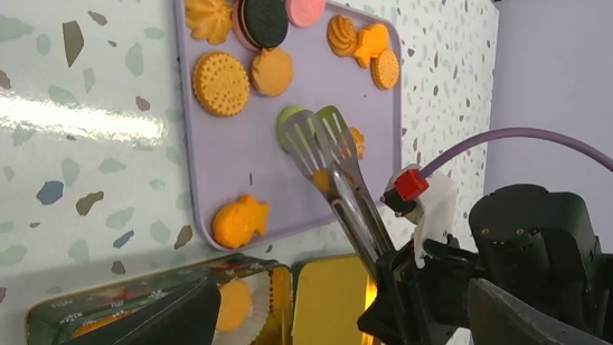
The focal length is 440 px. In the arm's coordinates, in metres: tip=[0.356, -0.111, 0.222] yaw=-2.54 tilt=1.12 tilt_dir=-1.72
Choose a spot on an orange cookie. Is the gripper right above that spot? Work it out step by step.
Orange cookie: at (219, 77)
Where the gripper would land: (72, 227)
Gap right in the picture ≈ 0.102 m
Gap up in the picture ≈ 0.103 m
Picture right, in the arm's axes = (cos(yaw), sin(yaw)) = (cos(-2.54), sin(-2.54)) = (-0.824, -0.566)
Picture up, in the arm's axes = (-sin(yaw), cos(yaw)) = (0.566, -0.824)
Move = gap right × picture right + gap up × picture up = 0.102 × (-0.824, -0.566) + 0.103 × (0.566, -0.824) = (-0.026, -0.143) m
Target = tip + move = (0.356, -0.111) + (-0.026, -0.143) = (0.330, -0.254) m
Distance to move = √((-0.026)² + (-0.143)²) = 0.145 m
Lined up (within 0.02 m)? 0.145 ≥ 0.02, so no
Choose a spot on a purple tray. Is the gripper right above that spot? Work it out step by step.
Purple tray: at (237, 158)
Where the gripper would land: (72, 227)
Gap right in the picture ≈ 0.127 m
Gap up in the picture ≈ 0.042 m
Picture right, in the arm's axes = (cos(yaw), sin(yaw)) = (cos(-2.54), sin(-2.54)) = (-0.824, -0.566)
Picture up, in the arm's axes = (-sin(yaw), cos(yaw)) = (0.566, -0.824)
Move = gap right × picture right + gap up × picture up = 0.127 × (-0.824, -0.566) + 0.042 × (0.566, -0.824) = (-0.081, -0.106) m
Target = tip + move = (0.356, -0.111) + (-0.081, -0.106) = (0.275, -0.217) m
Distance to move = √((-0.081)² + (-0.106)²) = 0.133 m
Lined up (within 0.02 m)? 0.133 ≥ 0.02, so no
